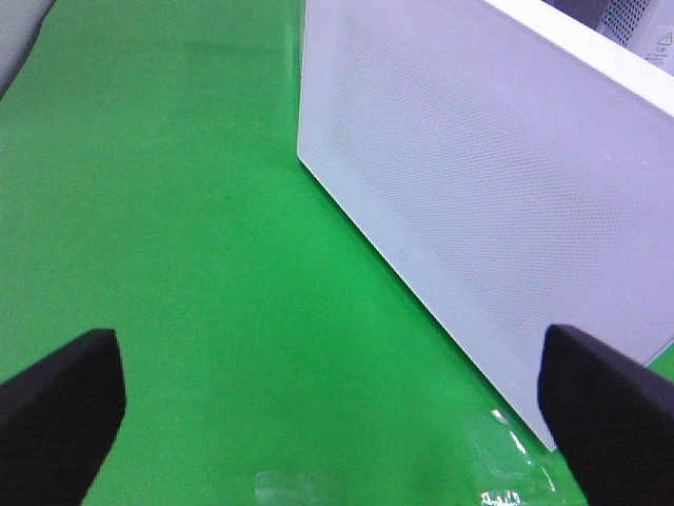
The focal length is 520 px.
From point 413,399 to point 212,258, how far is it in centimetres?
20.2

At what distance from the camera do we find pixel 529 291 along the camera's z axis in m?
0.317

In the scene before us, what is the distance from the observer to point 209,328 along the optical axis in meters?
0.402

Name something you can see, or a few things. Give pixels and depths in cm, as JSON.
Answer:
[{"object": "white microwave door", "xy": [473, 190], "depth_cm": 33.0}]

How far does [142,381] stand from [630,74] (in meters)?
0.349

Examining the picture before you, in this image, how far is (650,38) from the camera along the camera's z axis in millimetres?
483

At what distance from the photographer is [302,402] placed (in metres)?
0.367

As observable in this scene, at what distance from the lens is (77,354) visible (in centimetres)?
10.1

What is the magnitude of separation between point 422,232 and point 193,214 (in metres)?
0.216

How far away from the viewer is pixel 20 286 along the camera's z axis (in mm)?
417

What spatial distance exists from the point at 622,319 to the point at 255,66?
0.513m

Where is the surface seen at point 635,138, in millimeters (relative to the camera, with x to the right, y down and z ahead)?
(133, -41, 233)

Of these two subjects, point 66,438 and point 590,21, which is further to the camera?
point 590,21

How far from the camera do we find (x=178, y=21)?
705 mm

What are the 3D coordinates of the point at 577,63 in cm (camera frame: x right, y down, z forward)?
(11.3, -7.8, 24.5)

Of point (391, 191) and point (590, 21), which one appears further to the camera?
point (590, 21)

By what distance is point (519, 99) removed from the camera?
27.8cm

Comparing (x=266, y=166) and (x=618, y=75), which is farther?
(x=266, y=166)
